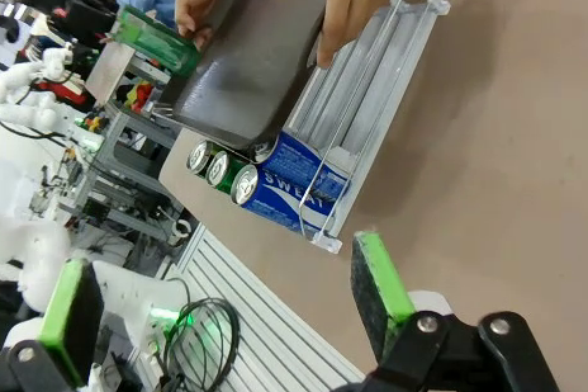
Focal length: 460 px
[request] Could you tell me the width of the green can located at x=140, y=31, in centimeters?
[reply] approx. 5.0cm
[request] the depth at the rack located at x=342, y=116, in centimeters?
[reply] approx. 68.2cm
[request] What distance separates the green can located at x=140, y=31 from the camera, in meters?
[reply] approx. 0.615m
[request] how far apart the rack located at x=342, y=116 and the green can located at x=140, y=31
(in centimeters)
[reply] approx. 32.0cm
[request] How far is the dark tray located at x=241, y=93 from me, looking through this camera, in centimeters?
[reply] approx. 56.4cm
